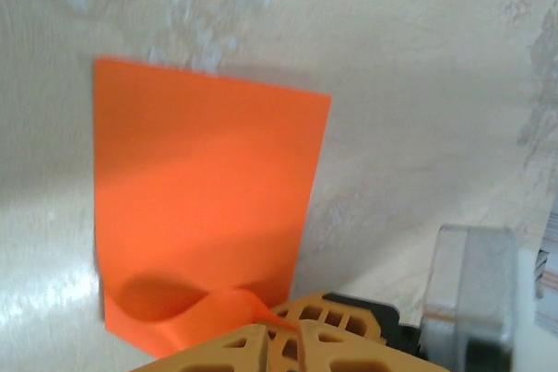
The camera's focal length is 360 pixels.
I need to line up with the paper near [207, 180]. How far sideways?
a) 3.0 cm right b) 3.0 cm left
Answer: b)
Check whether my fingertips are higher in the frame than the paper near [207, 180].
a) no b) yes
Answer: a)
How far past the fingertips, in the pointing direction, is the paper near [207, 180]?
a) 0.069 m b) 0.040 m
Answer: a)
